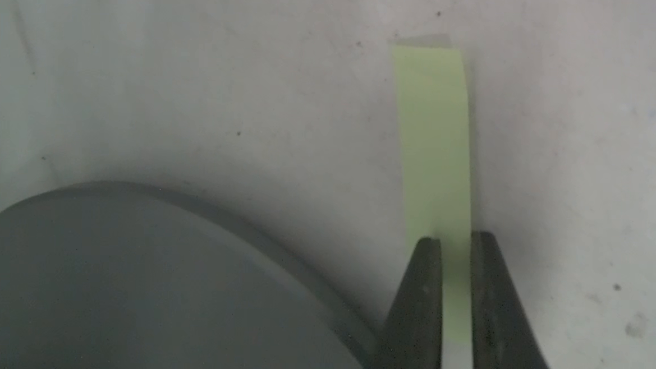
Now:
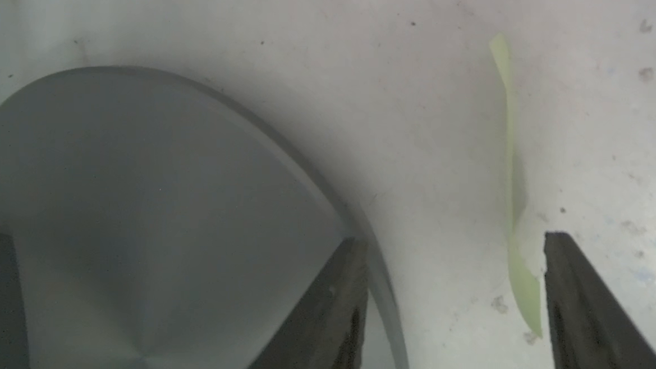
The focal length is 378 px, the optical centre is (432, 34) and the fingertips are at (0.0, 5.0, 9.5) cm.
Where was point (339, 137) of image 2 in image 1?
[338, 230]
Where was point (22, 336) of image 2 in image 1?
out of view
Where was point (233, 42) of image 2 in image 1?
[206, 137]
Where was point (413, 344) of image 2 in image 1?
out of view
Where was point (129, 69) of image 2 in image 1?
[96, 187]
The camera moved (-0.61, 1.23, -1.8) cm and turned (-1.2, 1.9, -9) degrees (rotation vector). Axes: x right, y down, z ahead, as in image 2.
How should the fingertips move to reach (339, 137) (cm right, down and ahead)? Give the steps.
Match in image 1: (338, 230)
Lens distortion: small
Corrected for the turn = (338, 230) rotated by (1.2, -1.9, 9) degrees = (297, 204)
Disparity in y = 204 − 137 = 67 px
Pixels from centre = 204 − 34 = 170 px
Depth = (focal length × move down − pixels from centre × move ahead) ÷ disparity = (378 × 1.23 − 170 × (-1.8)) ÷ 67 = (464.94 − (-306)) ÷ 67 = 770.94 ÷ 67 = 11.5 cm
Right of the camera ≈ -2.8 cm
Down from the camera ≈ 2.9 cm
Offset = (right, down, depth) − fingertips = (-2.8, 2.9, 11.5) − (0.0, 5.0, 9.5) = (-2.8, -2.1, 2.0) cm
Between the fingers? no
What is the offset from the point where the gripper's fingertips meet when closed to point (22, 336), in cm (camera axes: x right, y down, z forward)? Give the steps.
Match in image 1: out of view, so can't triangulate
Depth ≈ 14.7 cm
Right of the camera ≈ -16.1 cm
Down from the camera ≈ 11.0 cm
Offset = (right, down, depth) − fingertips = (-16.1, 11.0, 14.7) − (0.0, 5.0, 9.5) = (-16.1, 6.0, 5.2) cm
Between the fingers? no
